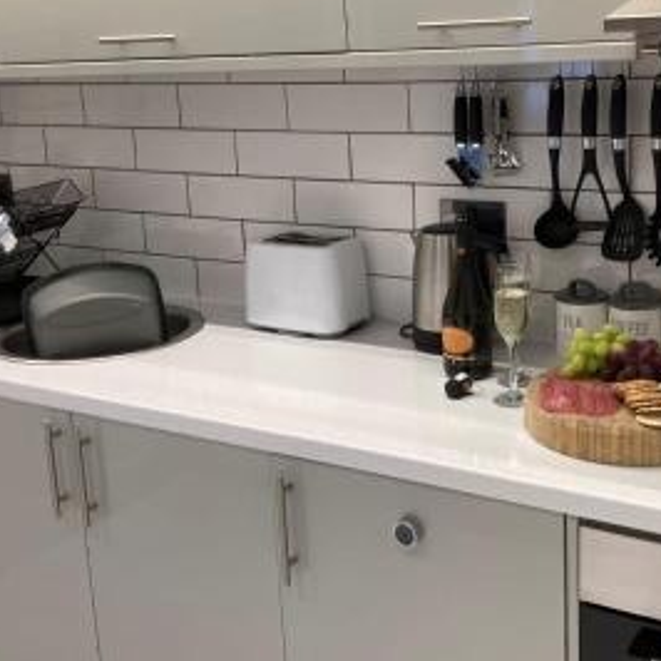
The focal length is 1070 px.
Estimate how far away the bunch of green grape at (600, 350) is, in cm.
168.2
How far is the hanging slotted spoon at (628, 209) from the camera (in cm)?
192.5
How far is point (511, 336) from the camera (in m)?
1.78
